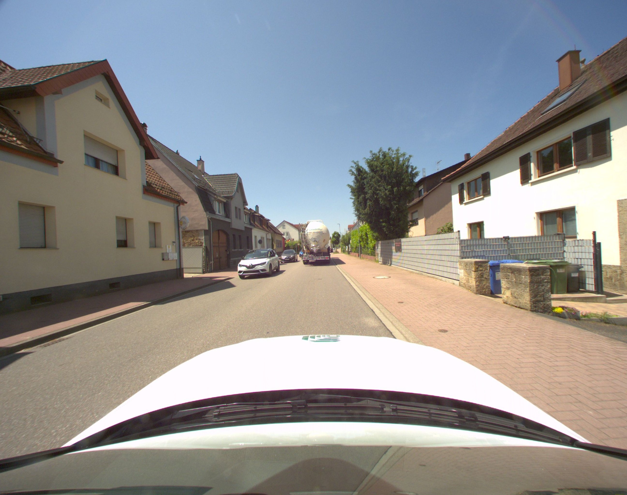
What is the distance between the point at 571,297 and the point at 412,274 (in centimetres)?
502

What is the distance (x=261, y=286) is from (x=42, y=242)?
7.05 m

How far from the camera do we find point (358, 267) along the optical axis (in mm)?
16272

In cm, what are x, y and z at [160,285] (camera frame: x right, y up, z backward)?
(-749, -184, -1120)

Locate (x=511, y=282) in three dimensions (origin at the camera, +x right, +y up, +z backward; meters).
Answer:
(4.63, -0.86, -5.61)

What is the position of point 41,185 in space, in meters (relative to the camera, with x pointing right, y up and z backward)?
(-8.48, 1.82, -7.18)

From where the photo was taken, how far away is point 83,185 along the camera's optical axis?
8461 mm

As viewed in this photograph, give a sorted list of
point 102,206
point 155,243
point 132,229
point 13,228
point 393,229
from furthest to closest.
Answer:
point 393,229 > point 155,243 > point 132,229 > point 102,206 > point 13,228

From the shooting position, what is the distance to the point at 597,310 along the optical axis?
570 cm

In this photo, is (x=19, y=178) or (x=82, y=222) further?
(x=82, y=222)

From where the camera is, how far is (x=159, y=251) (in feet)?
40.5

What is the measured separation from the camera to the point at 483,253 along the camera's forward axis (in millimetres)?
8333

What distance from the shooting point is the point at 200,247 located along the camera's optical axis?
58.6 ft

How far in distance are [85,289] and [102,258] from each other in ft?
4.15

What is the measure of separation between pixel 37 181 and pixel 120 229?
11.7 feet

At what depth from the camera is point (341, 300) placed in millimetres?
6589

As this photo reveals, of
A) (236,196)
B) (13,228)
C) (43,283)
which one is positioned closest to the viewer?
(13,228)

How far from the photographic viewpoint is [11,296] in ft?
21.0

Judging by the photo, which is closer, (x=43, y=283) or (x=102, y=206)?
(x=43, y=283)

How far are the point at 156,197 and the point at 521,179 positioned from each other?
59.4ft

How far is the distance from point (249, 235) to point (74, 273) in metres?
21.0

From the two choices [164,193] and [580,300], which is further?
[164,193]

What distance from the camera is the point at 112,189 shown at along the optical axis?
9660 mm
